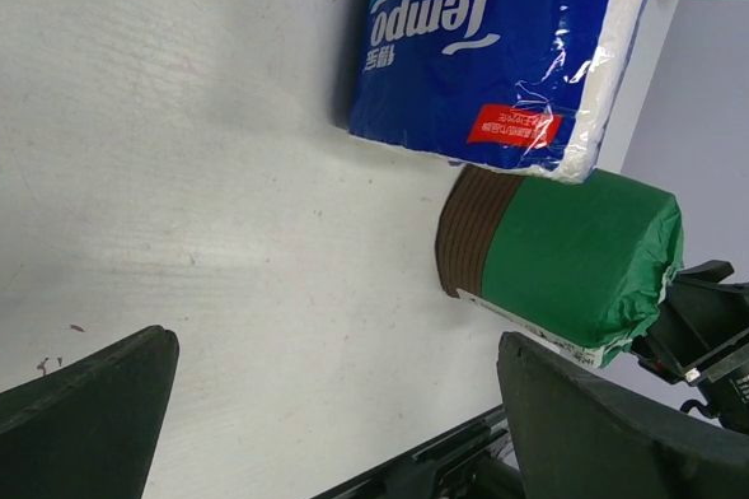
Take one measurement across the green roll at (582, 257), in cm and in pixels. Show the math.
Real size ≈ 14.1 cm
Endpoints: (450, 195), (663, 296)
Apparent size = √((663 − 450)² + (296 − 195)²) = 236 px
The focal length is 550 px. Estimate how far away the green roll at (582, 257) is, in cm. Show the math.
Depth = focal length × real size / apparent size = 550 × 14.1 / 236 = 32.9 cm
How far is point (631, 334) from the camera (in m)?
0.326
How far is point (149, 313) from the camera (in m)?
0.199
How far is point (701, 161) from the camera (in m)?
0.728
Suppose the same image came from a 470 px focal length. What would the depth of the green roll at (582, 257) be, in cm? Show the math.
Depth = focal length × real size / apparent size = 470 × 14.1 / 236 = 28.1 cm
